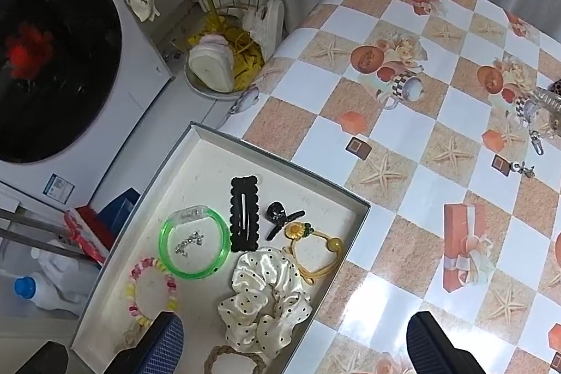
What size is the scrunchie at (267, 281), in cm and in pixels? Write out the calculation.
Real size ≈ 9.7 cm
Opposite edges: (245, 352), (287, 256)
Apparent size = √((287 - 245)² + (352 - 256)²) = 105 px
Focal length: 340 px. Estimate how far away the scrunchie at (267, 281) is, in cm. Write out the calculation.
Depth = focal length · real size / apparent size = 340 · 9.7 / 105 = 31.4 cm
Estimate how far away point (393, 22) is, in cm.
40.3
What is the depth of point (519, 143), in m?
0.347
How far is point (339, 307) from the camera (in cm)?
32.0
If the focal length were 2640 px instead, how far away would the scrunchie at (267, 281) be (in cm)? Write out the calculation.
Depth = focal length · real size / apparent size = 2640 · 9.7 / 105 = 243.9 cm
